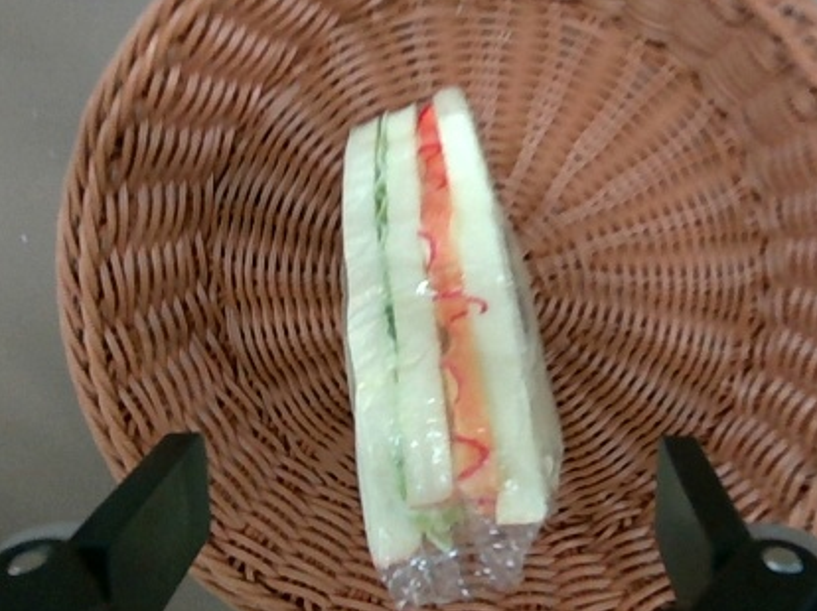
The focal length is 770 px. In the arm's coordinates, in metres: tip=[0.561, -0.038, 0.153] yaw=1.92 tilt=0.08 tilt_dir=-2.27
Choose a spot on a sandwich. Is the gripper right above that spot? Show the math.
Sandwich: pixel (439, 332)
Where the gripper would land: (455, 380)
Gap right in the image: about -0.005 m
Gap up in the image: about 0.012 m
Image right, in the arm's axes = (cos(yaw), sin(yaw)) = (cos(1.92), sin(1.92)) = (-0.342, 0.940)
Image up, in the arm's axes = (-sin(yaw), cos(yaw)) = (-0.940, -0.342)
Move = gap right * image right + gap up * image up = -0.005 * (-0.342, 0.940) + 0.012 * (-0.940, -0.342) = (-0.010, -0.009) m
Goal = tip + move = (0.561, -0.038) + (-0.010, -0.009) = (0.551, -0.047) m
Distance to move = sqrt((-0.010)^2 + (-0.009)^2) = 0.013 m
Lined up (within 0.02 m)? 0.013 < 0.02, so yes
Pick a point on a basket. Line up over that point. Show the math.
Basket: pixel (727, 113)
Where the gripper would land: (455, 380)
Gap right in the image: about 0.096 m
Gap up in the image: about 0.073 m
Image right, in the arm's axes = (cos(yaw), sin(yaw)) = (cos(1.92), sin(1.92)) = (-0.342, 0.940)
Image up, in the arm's axes = (-sin(yaw), cos(yaw)) = (-0.940, -0.342)
Move = gap right * image right + gap up * image up = 0.096 * (-0.342, 0.940) + 0.073 * (-0.940, -0.342) = (-0.101, 0.065) m
Goal = tip + move = (0.561, -0.038) + (-0.101, 0.065) = (0.460, 0.027) m
Distance to move = sqrt((-0.101)^2 + 0.065^2) = 0.120 m
Lined up before moving (within 0.02 m)? 0.120 >= 0.02, so no
